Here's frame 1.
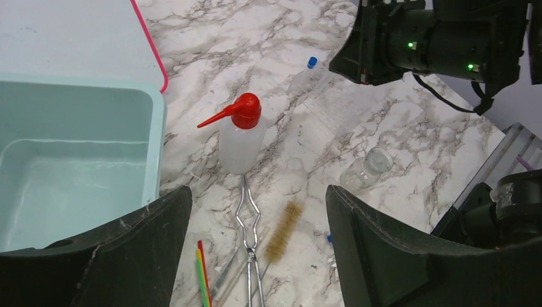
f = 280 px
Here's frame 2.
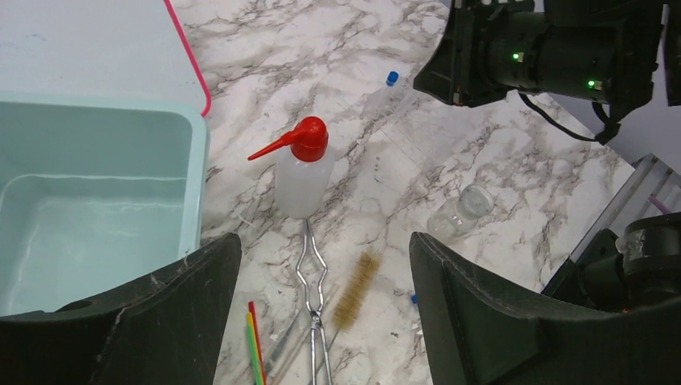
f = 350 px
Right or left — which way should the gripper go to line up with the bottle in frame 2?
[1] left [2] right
[2] right
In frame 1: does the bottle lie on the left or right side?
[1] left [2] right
[2] right
